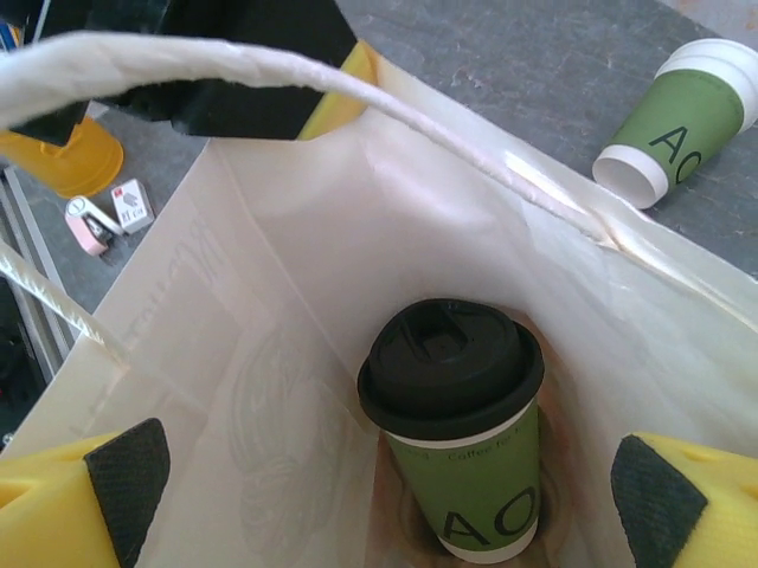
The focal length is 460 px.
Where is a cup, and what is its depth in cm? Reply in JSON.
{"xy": [699, 103], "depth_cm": 36.3}
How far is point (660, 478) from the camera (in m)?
0.078
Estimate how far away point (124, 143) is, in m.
0.551
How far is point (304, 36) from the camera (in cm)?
12.5
